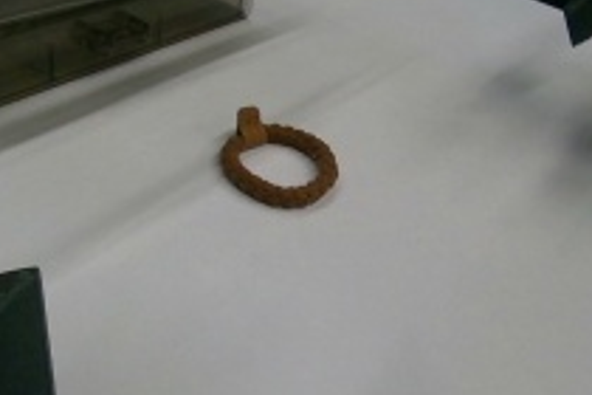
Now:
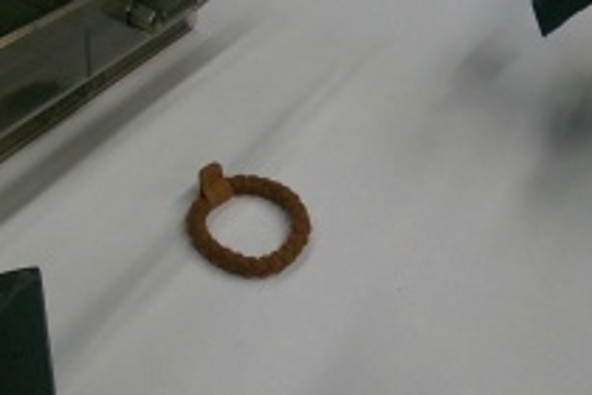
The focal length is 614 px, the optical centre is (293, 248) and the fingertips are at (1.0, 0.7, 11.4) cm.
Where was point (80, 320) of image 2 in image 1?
[105, 215]
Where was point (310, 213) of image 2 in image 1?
[338, 163]
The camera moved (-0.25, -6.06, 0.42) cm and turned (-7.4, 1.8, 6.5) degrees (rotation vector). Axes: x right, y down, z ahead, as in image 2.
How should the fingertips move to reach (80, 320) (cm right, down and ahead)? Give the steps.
In image 1: (105, 215)
Lens distortion: small
Corrected for the turn = (105, 215) rotated by (7.4, -1.8, -6.5) degrees = (74, 157)
Disparity in y = 157 - 320 = -163 px
Pixels from centre = 157 - 248 = -91 px
Depth = (focal length * move down - pixels from centre * move ahead) / disparity = (614 * (-6.06) - (-91) * 0.42) / (-163) = (-3720.84 - (-38.22)) / (-163) = -3682.62 / (-163) = 22.6 cm
Right of the camera = (x - centre x) * depth / focal length = (80 - 293) * 22.6 / 614 = -7.8 cm
Down from the camera = (y - centre y) * depth / focal length = (320 - 248) * 22.6 / 614 = 2.7 cm
Offset = (right, down, depth) - fingertips = (-7.8, 2.7, 22.6) - (1.0, 0.7, 11.4) = (-8.8, 2.0, 11.2) cm
Would the fingertips close on that exact spot? no
